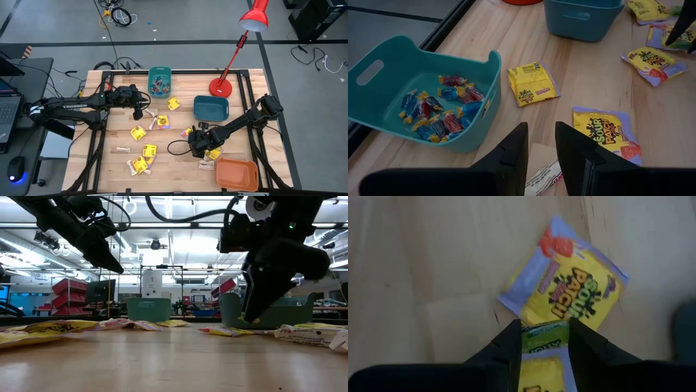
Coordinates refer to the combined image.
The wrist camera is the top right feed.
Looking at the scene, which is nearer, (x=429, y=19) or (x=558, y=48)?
(x=558, y=48)

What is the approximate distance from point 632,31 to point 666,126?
0.703 feet

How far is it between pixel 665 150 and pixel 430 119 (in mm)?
334

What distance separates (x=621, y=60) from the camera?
0.320m

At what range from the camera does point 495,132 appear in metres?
0.261

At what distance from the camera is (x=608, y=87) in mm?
291

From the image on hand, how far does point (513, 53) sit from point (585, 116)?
185 mm

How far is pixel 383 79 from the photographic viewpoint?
27.3 centimetres

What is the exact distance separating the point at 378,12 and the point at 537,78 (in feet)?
8.661

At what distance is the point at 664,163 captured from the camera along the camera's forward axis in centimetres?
22.1

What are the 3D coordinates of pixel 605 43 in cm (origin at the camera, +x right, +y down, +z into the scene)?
(16.2, -11.1, 34.7)

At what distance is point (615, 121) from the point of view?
0.245m

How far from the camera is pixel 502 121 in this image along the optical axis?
0.884 ft

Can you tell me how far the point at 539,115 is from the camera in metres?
0.271

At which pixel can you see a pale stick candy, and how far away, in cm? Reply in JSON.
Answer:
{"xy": [542, 178], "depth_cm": 20.9}

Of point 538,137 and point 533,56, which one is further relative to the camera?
point 533,56

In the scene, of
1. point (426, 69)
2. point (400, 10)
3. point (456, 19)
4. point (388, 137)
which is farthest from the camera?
point (400, 10)

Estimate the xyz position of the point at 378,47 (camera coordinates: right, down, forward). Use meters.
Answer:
(-0.218, -0.079, 0.262)
